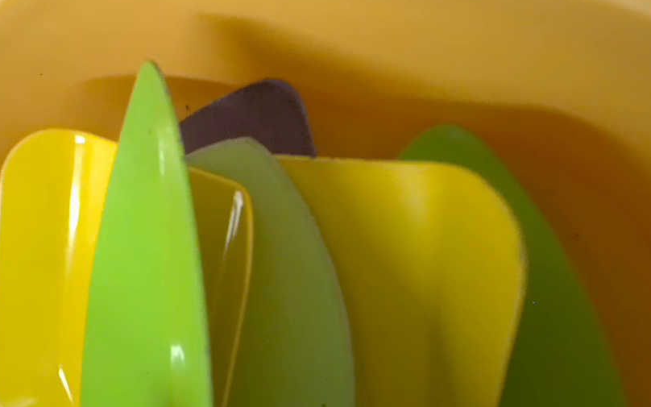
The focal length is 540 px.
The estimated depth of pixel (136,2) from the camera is 10cm.
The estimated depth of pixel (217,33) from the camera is 10cm.
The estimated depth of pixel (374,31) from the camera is 9cm.
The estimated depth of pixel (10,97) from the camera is 11cm.
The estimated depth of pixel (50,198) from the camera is 11cm.
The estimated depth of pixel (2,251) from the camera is 11cm.
